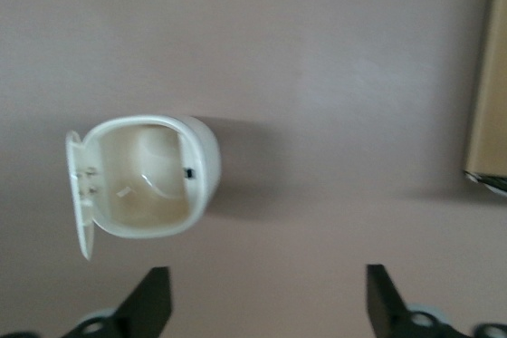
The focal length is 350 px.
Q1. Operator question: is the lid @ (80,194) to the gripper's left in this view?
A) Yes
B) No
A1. A

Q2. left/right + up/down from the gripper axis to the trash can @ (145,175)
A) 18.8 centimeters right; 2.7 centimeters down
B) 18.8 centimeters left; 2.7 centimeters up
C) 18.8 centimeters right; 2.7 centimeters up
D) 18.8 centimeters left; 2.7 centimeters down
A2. D

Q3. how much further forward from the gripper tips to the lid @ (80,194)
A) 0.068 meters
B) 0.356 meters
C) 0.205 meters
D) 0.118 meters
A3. C

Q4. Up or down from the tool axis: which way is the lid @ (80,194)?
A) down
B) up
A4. A

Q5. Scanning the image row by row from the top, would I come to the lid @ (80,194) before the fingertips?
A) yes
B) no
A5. A

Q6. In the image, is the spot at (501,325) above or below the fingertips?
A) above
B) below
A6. B

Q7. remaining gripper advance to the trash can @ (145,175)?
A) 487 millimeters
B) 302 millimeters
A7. B

